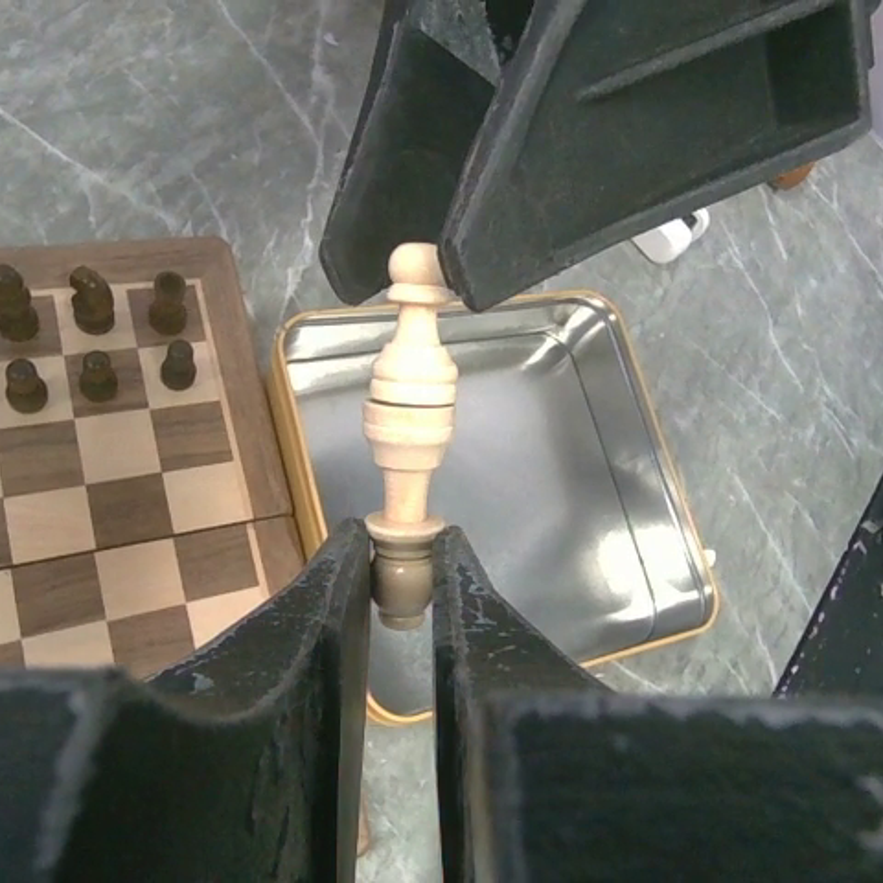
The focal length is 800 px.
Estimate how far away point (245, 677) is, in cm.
7.9
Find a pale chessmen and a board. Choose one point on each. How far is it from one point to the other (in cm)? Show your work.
Pale chessmen: at (411, 396), depth ≈ 13.4 cm
Board: at (65, 534), depth ≈ 31.7 cm
Offset across the image ≈ 15.2 cm
Depth offset = 31.7 - 13.4 = 18.3 cm
Straight-line distance = √(offset across the image² + depth offset²) = √(15.2² + 18.3²) = 23.8 cm
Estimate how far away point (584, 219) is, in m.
0.127
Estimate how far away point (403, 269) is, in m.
0.132
